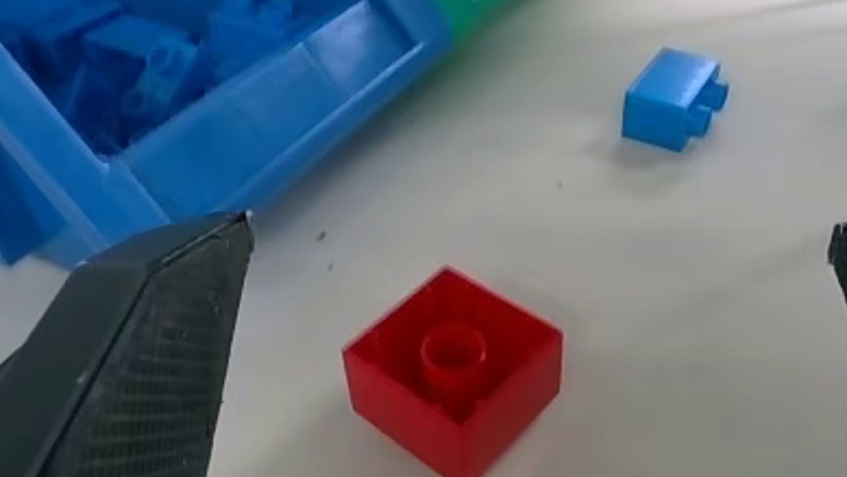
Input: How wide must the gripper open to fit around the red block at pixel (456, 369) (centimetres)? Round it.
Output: 4 cm
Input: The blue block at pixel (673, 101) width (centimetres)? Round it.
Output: 3 cm
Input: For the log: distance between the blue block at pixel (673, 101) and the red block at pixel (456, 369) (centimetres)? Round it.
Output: 11 cm
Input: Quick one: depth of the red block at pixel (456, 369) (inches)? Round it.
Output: 7 in
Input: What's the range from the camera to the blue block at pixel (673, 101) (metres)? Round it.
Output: 0.25 m
